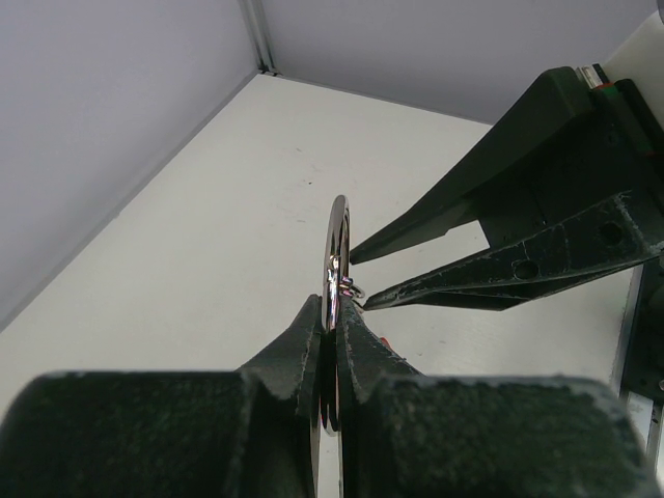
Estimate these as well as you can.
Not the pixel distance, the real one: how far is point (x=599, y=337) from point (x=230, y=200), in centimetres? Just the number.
52.1

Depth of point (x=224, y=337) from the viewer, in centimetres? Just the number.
50.4

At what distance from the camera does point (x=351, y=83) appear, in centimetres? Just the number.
80.9

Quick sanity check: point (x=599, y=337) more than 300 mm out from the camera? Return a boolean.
True

